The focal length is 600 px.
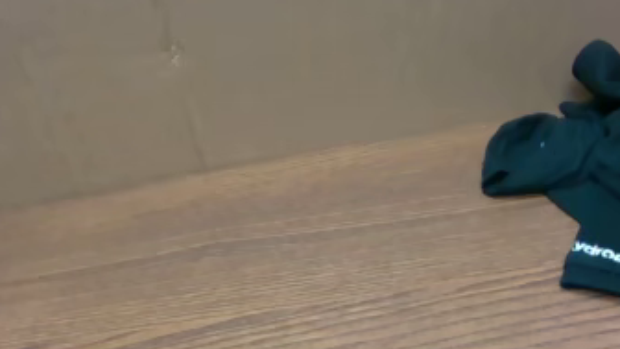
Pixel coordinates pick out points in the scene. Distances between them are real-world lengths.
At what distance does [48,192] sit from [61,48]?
0.170 metres

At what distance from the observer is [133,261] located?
1.648ft

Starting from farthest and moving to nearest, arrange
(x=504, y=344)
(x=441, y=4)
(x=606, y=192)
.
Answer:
(x=441, y=4)
(x=606, y=192)
(x=504, y=344)

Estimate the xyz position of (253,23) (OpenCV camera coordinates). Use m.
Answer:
(-0.055, -0.145, 0.572)

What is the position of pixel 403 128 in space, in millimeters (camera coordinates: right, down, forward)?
(96, -48, 631)

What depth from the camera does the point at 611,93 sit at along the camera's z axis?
1.681ft

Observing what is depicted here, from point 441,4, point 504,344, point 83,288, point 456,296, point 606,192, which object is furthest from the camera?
point 441,4

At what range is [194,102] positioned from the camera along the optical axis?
608 millimetres

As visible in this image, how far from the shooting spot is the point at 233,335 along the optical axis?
0.396 m

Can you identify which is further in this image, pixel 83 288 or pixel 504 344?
pixel 83 288

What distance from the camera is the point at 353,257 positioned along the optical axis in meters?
0.452

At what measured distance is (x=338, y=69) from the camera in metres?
0.597

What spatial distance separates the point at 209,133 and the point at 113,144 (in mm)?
104

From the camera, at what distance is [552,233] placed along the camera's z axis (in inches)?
17.19

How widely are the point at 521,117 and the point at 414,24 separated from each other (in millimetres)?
132

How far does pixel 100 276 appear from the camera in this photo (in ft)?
1.606

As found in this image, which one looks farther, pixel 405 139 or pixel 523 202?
pixel 405 139

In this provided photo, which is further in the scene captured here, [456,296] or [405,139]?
[405,139]

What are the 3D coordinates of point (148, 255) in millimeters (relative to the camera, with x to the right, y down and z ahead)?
(-139, 70, 508)

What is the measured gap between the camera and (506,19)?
1.909 ft

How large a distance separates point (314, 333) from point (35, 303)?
24.0cm

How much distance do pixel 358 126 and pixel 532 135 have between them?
172 millimetres

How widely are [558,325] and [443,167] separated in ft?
0.729
